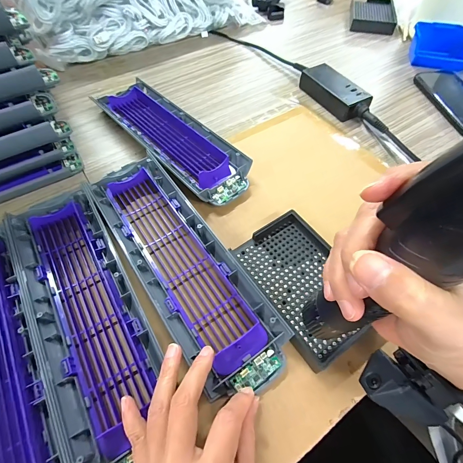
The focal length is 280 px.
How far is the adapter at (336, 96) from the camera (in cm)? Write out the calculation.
Edges: (309, 68), (368, 108)
True size ≈ 11.5 cm
Size in pixels = √((368 - 309)² + (108 - 68)²) = 71 px
Depth = focal length · true size / size in pixels = 280 · 11.5 / 71 = 45.4 cm
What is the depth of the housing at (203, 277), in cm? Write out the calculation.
Edges: (127, 164), (262, 391)
True size ≈ 27.3 cm
Size in pixels = √((262 - 127)² + (391 - 164)²) = 264 px
Depth = focal length · true size / size in pixels = 280 · 27.3 / 264 = 29.0 cm
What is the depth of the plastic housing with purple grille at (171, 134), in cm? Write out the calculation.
Edges: (106, 95), (243, 192)
True size ≈ 23.1 cm
Size in pixels = √((243 - 106)² + (192 - 95)²) = 168 px
Depth = focal length · true size / size in pixels = 280 · 23.1 / 168 = 38.5 cm
